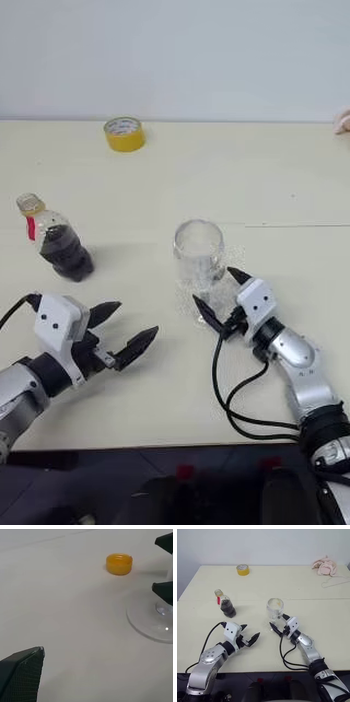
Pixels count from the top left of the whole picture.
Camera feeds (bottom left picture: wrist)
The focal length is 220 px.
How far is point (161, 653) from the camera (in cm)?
17.8
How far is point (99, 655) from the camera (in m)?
0.17
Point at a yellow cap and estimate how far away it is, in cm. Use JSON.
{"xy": [119, 563], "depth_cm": 24.9}
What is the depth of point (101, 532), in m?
0.32
